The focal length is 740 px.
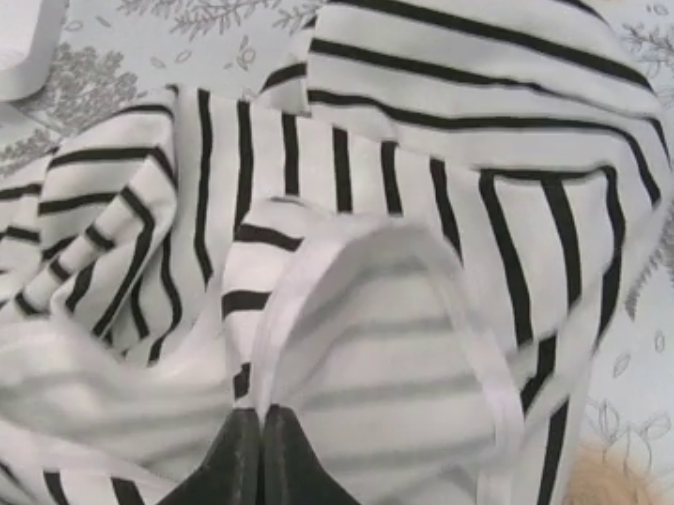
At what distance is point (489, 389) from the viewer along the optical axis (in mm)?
206

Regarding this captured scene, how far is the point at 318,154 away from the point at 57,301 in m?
0.109

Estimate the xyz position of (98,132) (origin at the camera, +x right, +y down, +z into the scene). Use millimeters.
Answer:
(-90, -45, 276)

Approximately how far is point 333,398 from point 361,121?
11.7 centimetres

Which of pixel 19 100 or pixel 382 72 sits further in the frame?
pixel 19 100

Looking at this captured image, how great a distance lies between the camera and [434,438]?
20.6 cm

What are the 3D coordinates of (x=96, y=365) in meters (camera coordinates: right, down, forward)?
(-0.083, 0.039, 0.245)

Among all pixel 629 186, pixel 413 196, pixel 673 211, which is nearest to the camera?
pixel 629 186

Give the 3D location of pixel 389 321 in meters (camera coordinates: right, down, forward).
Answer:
(0.014, 0.020, 0.208)

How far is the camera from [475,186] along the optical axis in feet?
0.779

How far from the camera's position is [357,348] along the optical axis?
20.8cm

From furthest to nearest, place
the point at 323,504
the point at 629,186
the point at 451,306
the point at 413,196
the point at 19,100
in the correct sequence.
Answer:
the point at 19,100 > the point at 413,196 > the point at 629,186 > the point at 451,306 > the point at 323,504

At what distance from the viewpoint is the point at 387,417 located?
20.6cm

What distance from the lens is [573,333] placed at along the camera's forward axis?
24.3 cm

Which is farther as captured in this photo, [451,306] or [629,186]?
[629,186]

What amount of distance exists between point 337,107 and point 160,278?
92 mm

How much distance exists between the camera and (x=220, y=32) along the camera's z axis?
0.331m

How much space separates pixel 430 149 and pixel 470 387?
10.5 cm

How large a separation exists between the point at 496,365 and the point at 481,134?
9.4cm

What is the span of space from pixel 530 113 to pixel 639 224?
0.168 ft

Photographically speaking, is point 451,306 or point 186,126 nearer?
point 451,306

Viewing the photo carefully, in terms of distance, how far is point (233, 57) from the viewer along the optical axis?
1.074ft

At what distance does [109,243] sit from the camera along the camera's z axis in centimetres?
26.3
